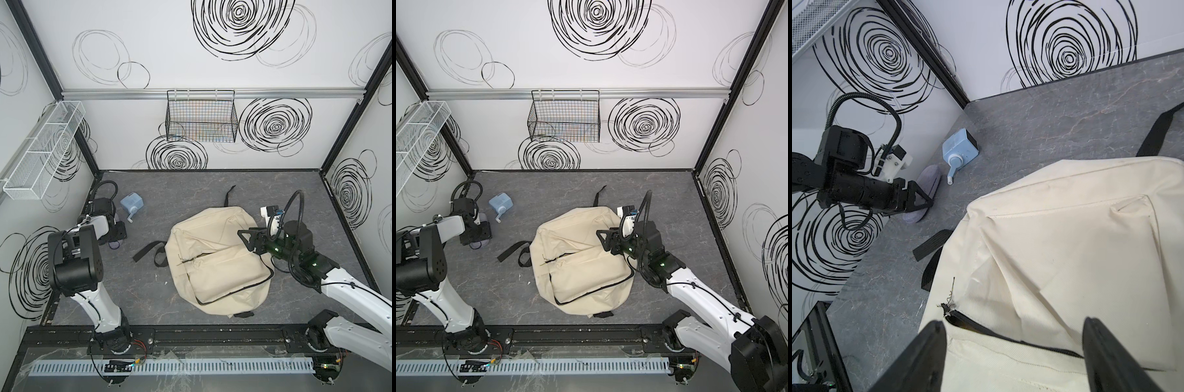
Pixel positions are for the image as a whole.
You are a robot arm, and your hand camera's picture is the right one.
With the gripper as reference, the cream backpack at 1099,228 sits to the right.
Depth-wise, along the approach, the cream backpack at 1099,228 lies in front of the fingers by 15 cm.
